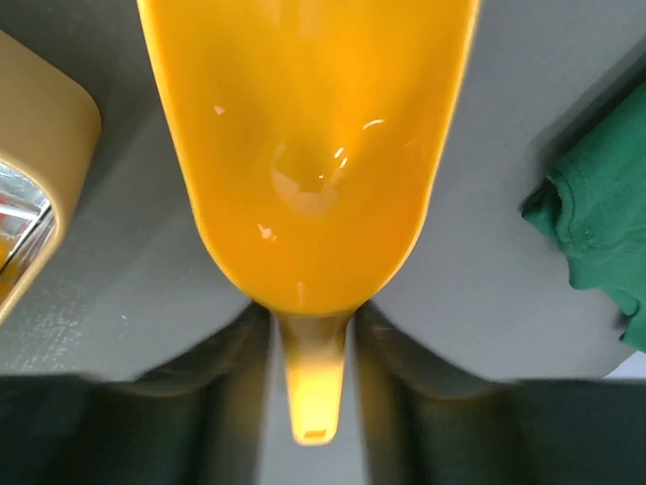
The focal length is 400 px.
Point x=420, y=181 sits 10 centimeters from the camera.
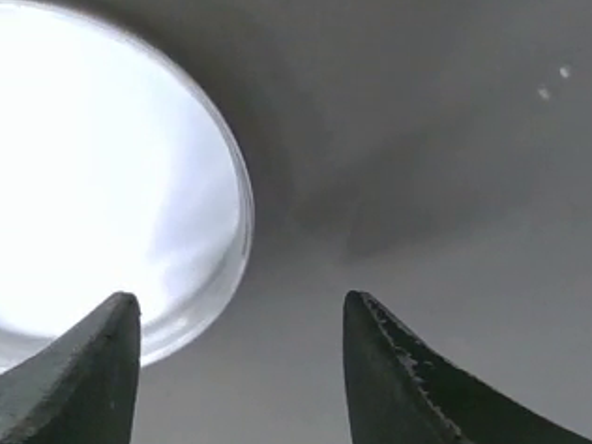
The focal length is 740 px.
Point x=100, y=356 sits 11 centimeters from the camera.
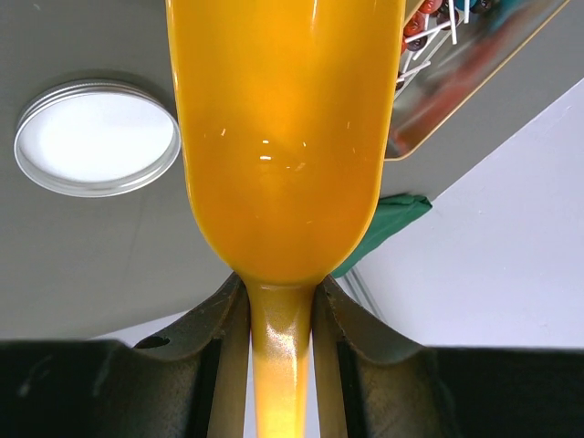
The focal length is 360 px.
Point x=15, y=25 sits 14 centimeters from the camera.
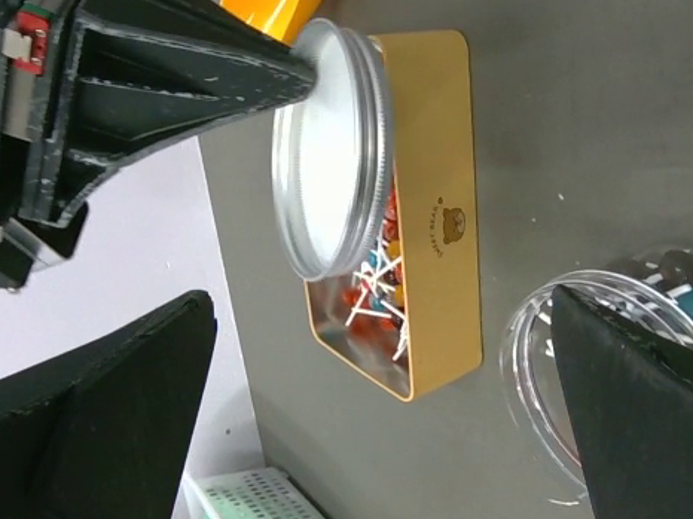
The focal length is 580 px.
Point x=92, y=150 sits 22 centimeters from the camera.
